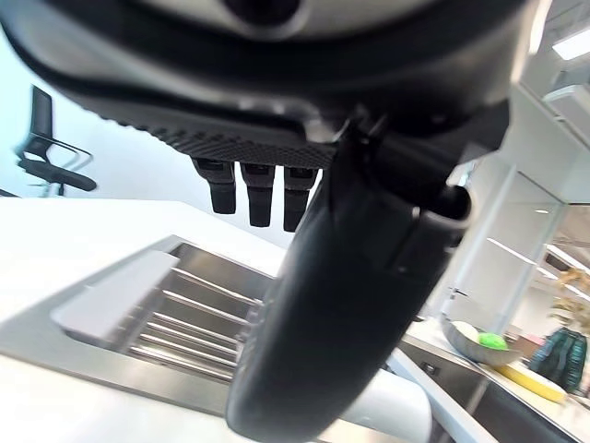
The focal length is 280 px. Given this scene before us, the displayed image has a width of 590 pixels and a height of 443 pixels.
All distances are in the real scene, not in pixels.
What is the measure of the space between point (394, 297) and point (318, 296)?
17 millimetres

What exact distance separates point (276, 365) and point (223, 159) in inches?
2.33

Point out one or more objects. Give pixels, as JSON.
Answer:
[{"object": "rack", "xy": [166, 309]}, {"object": "cup", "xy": [397, 413]}]

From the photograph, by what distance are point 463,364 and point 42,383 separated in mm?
702

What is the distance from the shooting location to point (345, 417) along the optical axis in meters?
0.25

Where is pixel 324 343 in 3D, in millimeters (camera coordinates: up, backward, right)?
(-28, -70, 4)

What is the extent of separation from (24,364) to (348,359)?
0.574ft

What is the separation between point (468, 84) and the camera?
5.2cm

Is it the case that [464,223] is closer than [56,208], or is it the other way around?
[464,223]

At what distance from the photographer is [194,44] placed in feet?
0.17

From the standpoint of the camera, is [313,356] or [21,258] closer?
[313,356]

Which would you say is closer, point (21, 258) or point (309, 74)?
point (309, 74)

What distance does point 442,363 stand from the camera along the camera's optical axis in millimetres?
589

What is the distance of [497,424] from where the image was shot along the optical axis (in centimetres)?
55.9

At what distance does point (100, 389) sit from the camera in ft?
0.48

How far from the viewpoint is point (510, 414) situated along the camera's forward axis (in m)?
0.55

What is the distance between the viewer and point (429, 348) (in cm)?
59.8

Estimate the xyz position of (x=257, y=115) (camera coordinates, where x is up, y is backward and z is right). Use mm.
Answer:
(23, -55, -10)
